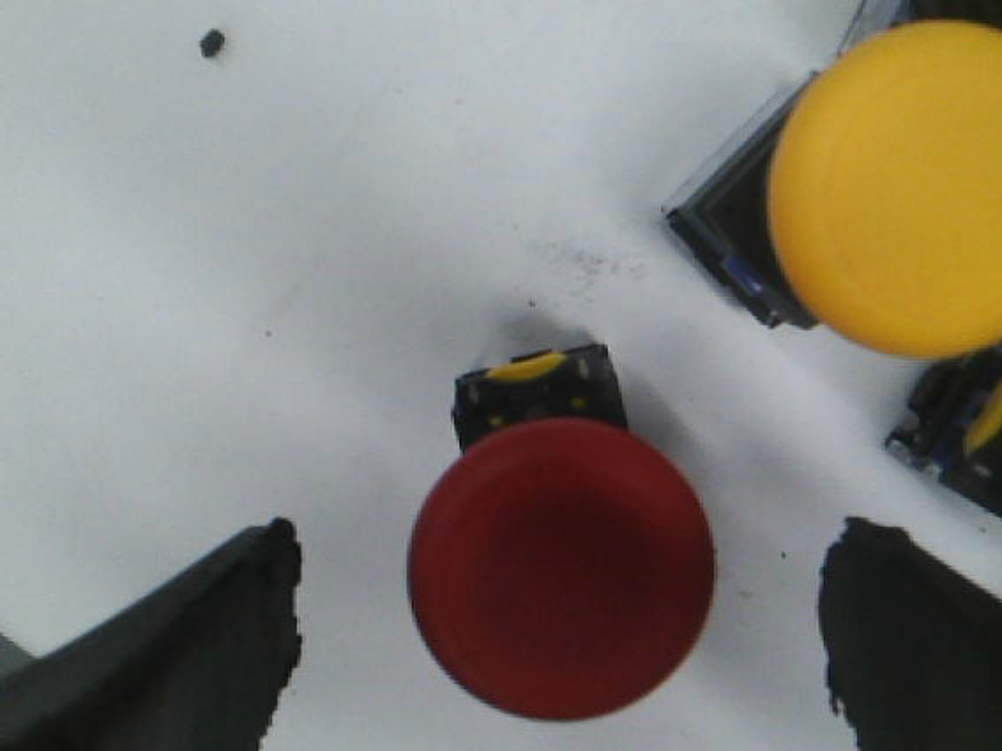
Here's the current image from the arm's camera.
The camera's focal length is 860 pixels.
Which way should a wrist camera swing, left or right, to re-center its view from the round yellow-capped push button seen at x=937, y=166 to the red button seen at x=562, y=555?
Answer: Left.
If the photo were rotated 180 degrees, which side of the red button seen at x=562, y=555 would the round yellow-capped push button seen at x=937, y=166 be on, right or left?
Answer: Left.
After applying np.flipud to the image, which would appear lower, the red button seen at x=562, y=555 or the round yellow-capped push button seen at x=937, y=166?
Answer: The round yellow-capped push button.
